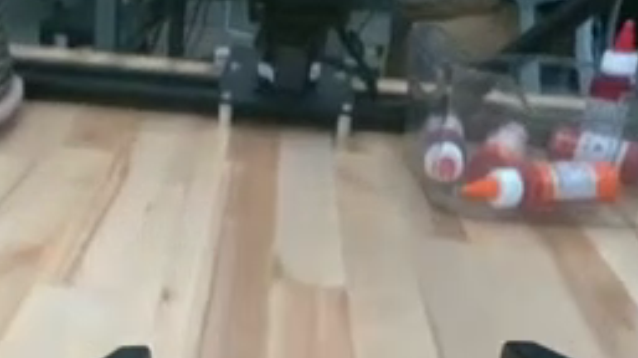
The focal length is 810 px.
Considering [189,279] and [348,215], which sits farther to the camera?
[348,215]

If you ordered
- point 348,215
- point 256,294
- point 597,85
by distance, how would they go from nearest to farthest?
point 256,294 < point 348,215 < point 597,85

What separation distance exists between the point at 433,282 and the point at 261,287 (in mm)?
107

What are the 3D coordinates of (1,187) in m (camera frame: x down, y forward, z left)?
(0.006, 0.548, 0.222)

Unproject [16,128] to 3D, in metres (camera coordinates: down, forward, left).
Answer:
(-0.042, 0.657, 0.252)

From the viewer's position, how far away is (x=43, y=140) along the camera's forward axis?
0.639 m

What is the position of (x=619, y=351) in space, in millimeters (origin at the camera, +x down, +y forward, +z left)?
(95, 444, -163)

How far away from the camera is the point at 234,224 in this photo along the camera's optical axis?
0.536 metres

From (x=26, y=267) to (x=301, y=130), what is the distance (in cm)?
33.3

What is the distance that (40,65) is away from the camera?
77.8 cm

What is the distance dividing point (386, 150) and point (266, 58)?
14.1 cm

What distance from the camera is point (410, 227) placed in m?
0.565

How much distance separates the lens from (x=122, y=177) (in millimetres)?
587

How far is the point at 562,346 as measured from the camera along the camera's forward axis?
0.439 meters

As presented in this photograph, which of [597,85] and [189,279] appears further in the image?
[597,85]

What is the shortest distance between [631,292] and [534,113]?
140 millimetres

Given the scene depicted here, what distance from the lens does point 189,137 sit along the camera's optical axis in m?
0.684

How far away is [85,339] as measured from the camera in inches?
15.40

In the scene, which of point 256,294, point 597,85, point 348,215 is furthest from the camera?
point 597,85

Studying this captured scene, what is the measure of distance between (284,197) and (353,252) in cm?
9.1

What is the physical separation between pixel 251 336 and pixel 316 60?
380 millimetres

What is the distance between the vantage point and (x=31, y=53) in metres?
0.856
